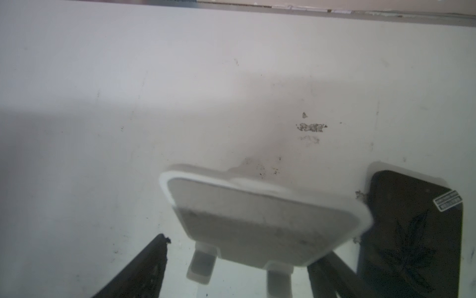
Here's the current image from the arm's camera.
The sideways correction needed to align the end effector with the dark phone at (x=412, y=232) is 15.4 cm right.
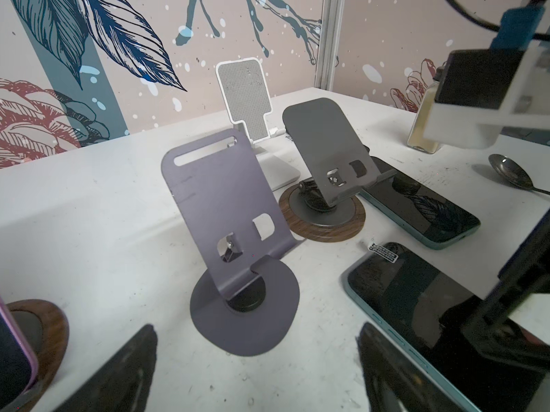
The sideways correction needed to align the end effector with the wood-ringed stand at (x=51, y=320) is 14.8 cm left.
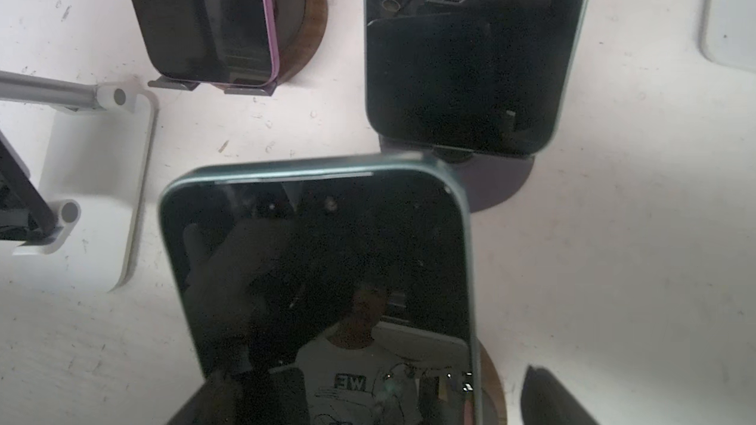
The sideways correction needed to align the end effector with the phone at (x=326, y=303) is 1.3 cm left.
